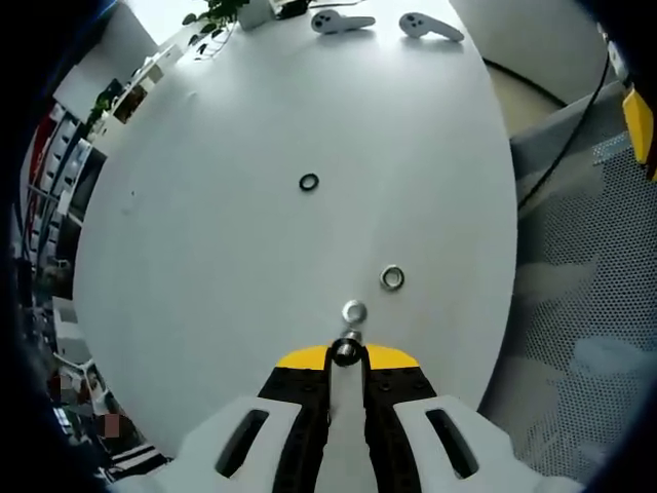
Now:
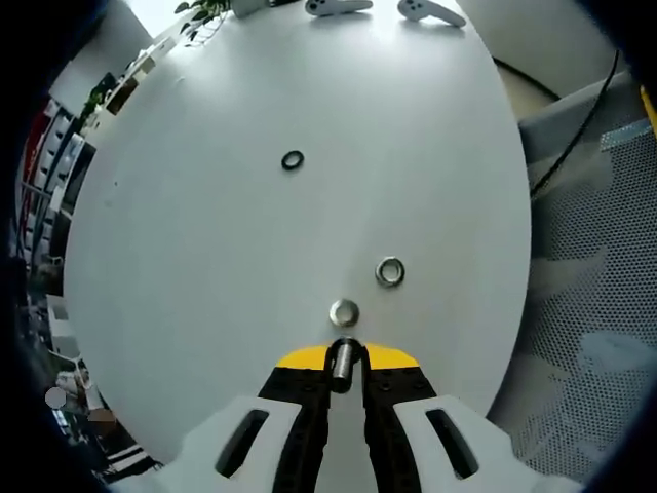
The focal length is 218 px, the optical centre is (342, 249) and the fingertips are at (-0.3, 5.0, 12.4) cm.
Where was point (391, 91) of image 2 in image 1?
[394, 111]
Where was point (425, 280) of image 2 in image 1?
[423, 286]
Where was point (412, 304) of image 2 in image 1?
[411, 307]
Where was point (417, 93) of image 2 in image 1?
[418, 113]
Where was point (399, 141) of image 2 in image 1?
[401, 161]
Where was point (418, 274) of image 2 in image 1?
[417, 280]
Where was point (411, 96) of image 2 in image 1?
[412, 115]
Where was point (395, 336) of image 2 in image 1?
[397, 337]
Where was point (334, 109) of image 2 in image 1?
[342, 130]
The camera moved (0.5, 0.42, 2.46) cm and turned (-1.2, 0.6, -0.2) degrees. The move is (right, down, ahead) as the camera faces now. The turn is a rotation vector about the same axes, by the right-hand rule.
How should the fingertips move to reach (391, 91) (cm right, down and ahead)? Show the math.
Same point in image 1: (394, 111)
Lens distortion: too large to triangulate
Estimated depth ≈ 16.9 cm
Right of the camera ≈ 4.8 cm
Down from the camera ≈ -15.6 cm
Offset = (right, down, depth) - fingertips = (4.8, -15.6, 16.9) - (-0.3, 5.0, 12.4) = (5.1, -20.6, 4.5) cm
Between the fingers? no
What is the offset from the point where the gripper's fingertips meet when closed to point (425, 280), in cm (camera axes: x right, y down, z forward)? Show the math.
Same point in image 1: (423, 286)
Lens distortion: small
With the camera's turn undone = (423, 286) rotated by (1.2, -0.6, 0.2) degrees = (420, 281)
Shift in x = 420 - 425 = -5 px, too small to triangulate
Estimated depth ≈ 13.7 cm
Right of the camera ≈ 5.5 cm
Down from the camera ≈ 2.1 cm
Offset = (right, down, depth) - fingertips = (5.5, 2.1, 13.7) - (-0.3, 5.0, 12.4) = (5.8, -2.9, 1.3) cm
Between the fingers? no
